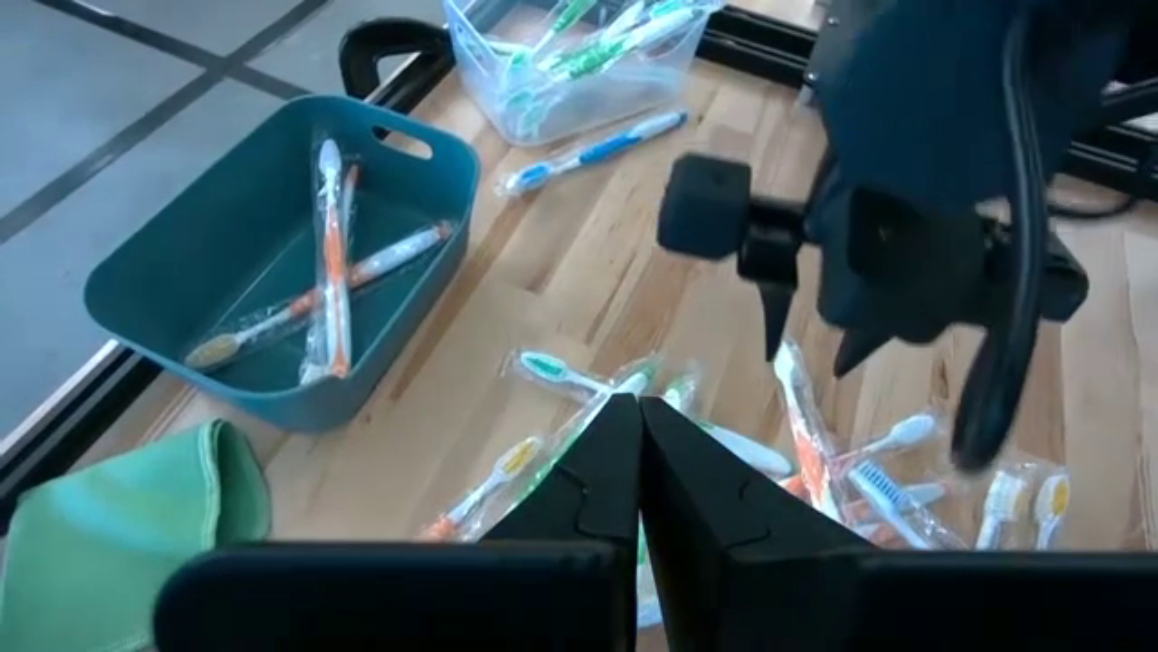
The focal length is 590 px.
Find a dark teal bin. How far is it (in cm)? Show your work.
Position in the image: (214, 261)
Edge pixels: (200, 177), (415, 327)
Span in the image = √((415 - 200)² + (327 - 177)²) = 262 px
Physical span ≈ 15.2 cm
Distance = focal length · physical span / span in the image = 590 · 15.2 / 262 = 34.2 cm
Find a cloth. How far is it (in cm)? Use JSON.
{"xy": [114, 524], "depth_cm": 29.1}
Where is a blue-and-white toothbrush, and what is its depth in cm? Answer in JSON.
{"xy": [588, 154], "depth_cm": 47.8}
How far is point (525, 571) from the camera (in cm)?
3.5
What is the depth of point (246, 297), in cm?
37.9
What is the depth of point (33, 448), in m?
0.31
